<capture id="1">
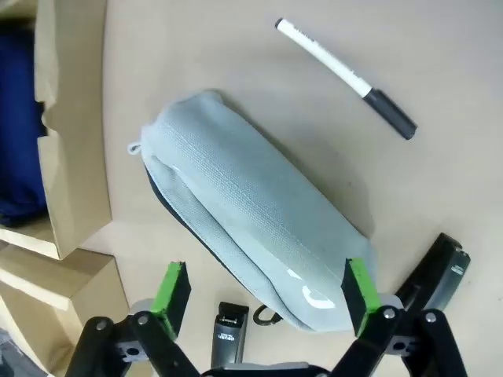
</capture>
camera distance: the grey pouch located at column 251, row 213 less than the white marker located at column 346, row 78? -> Yes
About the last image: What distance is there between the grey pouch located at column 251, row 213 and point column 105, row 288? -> 8.5 in
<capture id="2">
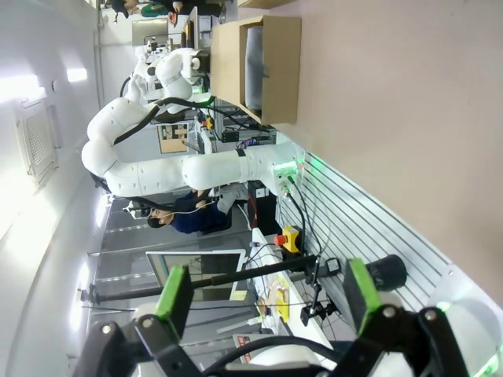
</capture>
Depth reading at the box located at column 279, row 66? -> 22.1 in
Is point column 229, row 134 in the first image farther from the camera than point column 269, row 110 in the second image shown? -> No
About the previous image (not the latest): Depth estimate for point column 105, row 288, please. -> 10.9 in
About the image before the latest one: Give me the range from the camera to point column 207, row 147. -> 6.5 in
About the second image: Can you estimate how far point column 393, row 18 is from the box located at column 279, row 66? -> 11.8 in
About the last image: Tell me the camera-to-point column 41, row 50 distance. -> 88.5 in
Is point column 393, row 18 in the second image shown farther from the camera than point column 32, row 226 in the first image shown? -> Yes
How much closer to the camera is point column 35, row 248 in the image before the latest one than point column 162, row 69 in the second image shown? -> 27.5 in
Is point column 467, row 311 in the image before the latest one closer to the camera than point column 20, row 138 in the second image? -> Yes
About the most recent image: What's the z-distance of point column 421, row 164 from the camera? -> 12.3 in
